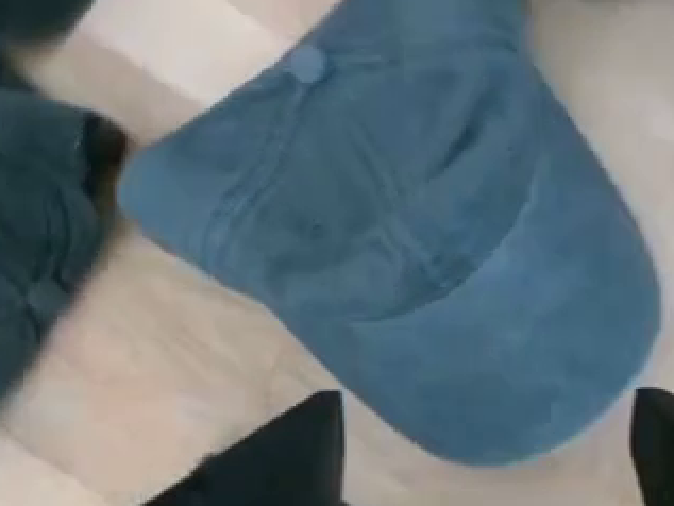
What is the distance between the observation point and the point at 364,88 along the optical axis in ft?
0.955

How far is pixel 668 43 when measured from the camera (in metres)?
0.272

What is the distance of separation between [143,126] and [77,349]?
110 millimetres

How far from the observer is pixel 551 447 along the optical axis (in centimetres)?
26.0

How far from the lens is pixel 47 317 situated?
33.9cm

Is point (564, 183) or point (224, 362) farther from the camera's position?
point (224, 362)

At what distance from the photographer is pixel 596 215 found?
0.254 meters

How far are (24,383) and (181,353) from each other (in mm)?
84

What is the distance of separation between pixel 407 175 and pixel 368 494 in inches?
5.63

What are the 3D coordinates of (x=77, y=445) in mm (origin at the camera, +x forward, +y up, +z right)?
(338, -93, -123)

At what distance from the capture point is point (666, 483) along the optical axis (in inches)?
3.36

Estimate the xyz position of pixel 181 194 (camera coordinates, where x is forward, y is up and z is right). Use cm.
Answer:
(28.4, 2.3, -6.1)

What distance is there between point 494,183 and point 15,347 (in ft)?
0.776

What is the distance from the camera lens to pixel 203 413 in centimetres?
32.2

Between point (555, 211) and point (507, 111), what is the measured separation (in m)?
0.041

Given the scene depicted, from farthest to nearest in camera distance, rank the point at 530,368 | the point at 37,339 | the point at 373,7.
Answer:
the point at 37,339
the point at 373,7
the point at 530,368

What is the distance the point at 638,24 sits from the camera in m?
0.276

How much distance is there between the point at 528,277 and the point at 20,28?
0.864 ft

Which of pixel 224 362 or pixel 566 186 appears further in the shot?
pixel 224 362

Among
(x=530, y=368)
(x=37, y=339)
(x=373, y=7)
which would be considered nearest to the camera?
(x=530, y=368)

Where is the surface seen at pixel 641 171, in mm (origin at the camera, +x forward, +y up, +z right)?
(275, 34, 127)

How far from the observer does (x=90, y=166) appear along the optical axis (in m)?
0.317
